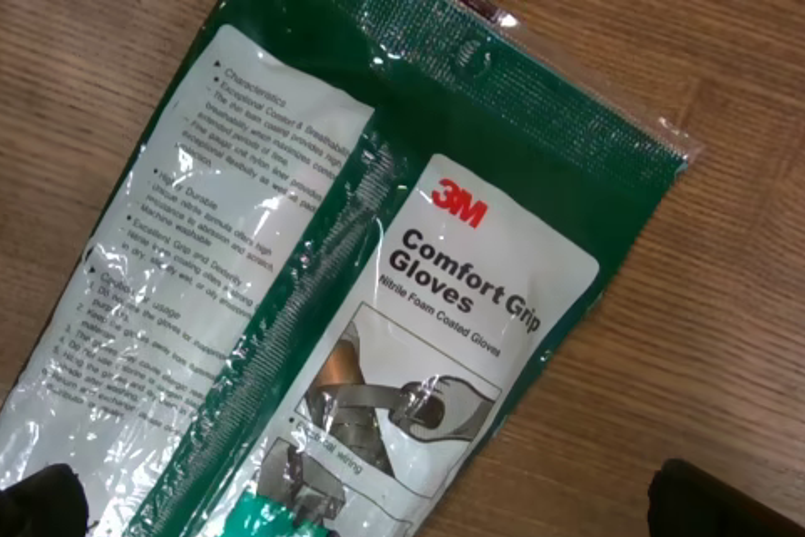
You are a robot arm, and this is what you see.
In the plane at right angles to the fingers, the tool must move to align with the packet at (x=387, y=198) by 6 mm right and 31 mm up.
Measured along the approach axis, the fingertips are short of the packet at (x=387, y=198) by 80 mm.
